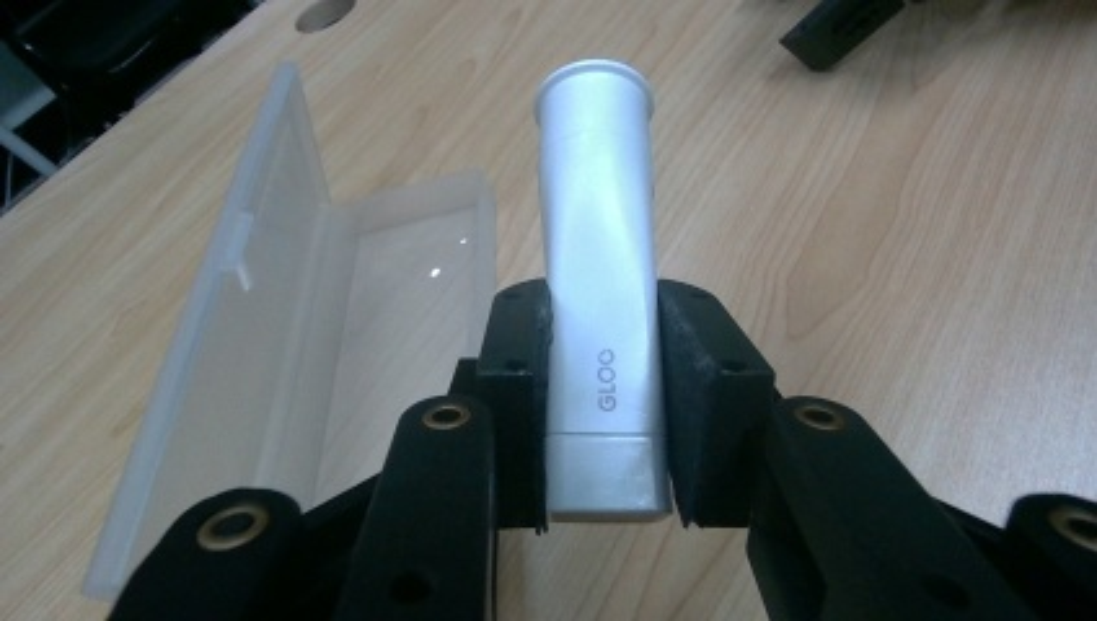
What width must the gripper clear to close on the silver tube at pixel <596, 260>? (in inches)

0.7

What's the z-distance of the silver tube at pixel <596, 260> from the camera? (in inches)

3.9

